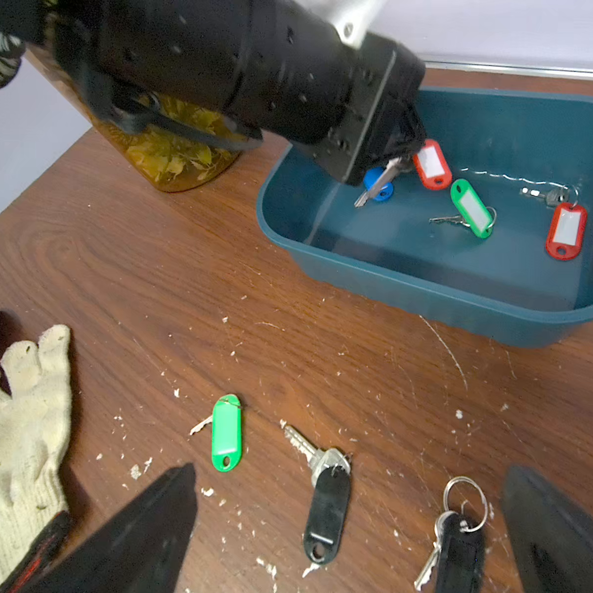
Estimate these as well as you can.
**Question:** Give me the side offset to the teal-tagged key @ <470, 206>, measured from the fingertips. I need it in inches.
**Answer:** Right 4.2in.

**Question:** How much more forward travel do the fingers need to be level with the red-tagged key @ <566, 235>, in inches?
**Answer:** Around 7.0in.

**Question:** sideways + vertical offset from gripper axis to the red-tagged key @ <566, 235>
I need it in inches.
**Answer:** Right 6.7in and up 0.6in.

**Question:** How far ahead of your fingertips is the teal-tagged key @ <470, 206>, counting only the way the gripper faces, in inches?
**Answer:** Around 8.0in.

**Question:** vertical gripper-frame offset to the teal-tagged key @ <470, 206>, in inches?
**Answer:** Up 1.2in.

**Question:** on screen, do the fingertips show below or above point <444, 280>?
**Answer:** Below.

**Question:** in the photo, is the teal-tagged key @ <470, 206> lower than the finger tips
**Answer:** No.

